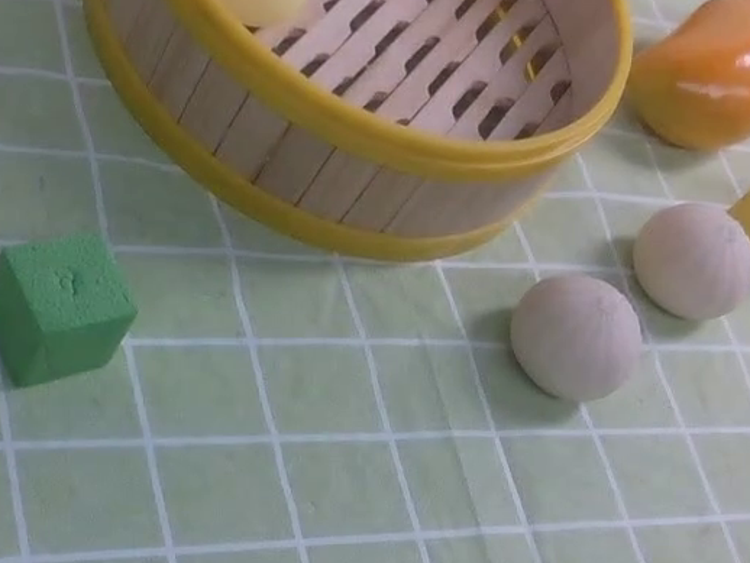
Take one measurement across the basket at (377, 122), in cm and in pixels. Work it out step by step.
Physical span ≈ 21.6 cm
Edge pixels: (104, 68), (627, 68)
Span in pixels = 627 - 104 = 523 px
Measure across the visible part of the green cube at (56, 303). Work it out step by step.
Physical span ≈ 4.4 cm
Edge pixels: (40, 242), (75, 372)
Span in pixels = √((75 - 40)² + (372 - 242)²) = 135 px
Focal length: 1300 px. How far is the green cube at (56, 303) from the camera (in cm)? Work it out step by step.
Distance = focal length · physical span / span in pixels = 1300 · 4.4 / 135 = 42.4 cm
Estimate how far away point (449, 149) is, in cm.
46.7
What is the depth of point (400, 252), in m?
0.514
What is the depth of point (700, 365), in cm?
58.2
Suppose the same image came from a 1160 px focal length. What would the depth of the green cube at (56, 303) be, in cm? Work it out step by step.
Distance = focal length · physical span / span in pixels = 1160 · 4.4 / 135 = 37.8 cm
